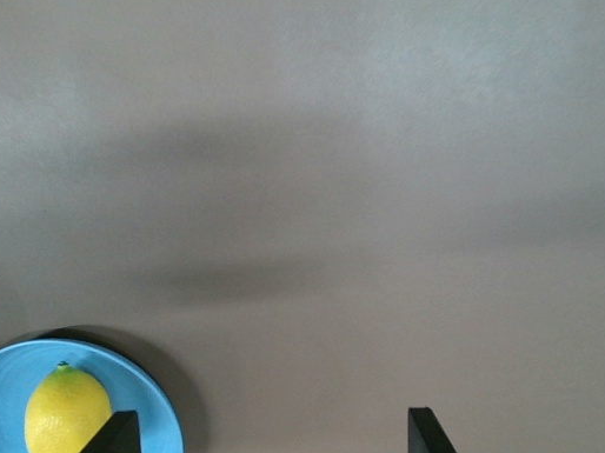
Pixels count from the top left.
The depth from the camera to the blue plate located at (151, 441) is 39.6 centimetres.
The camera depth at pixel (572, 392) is 38.3 centimetres.
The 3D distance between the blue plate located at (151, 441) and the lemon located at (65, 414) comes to 8.5 centimetres.
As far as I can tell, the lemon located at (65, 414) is 34.4 centimetres from the camera.
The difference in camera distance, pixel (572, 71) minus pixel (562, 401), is -6.7 centimetres.
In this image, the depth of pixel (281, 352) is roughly 38.3 centimetres.
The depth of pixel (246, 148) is 34.1 centimetres.
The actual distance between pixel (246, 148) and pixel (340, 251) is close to 10.6 centimetres.
